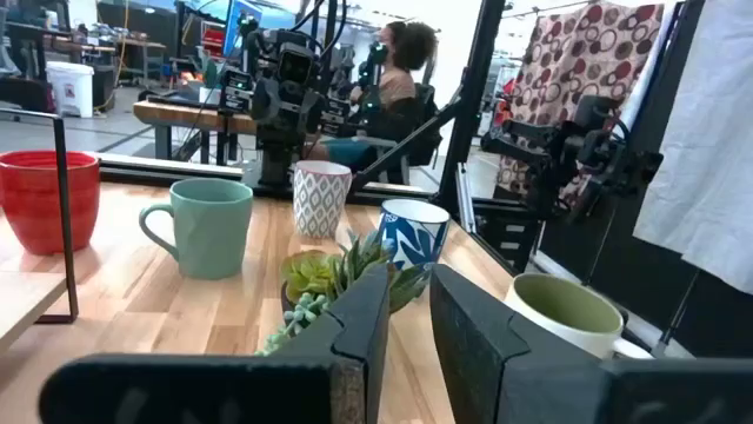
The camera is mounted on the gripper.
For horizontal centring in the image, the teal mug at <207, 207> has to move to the right.
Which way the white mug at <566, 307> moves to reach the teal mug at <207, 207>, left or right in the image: left.
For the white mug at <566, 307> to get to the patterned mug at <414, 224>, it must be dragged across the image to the left.
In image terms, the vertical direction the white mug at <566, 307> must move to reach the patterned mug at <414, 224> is up.
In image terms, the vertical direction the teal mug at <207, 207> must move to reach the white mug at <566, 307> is down.
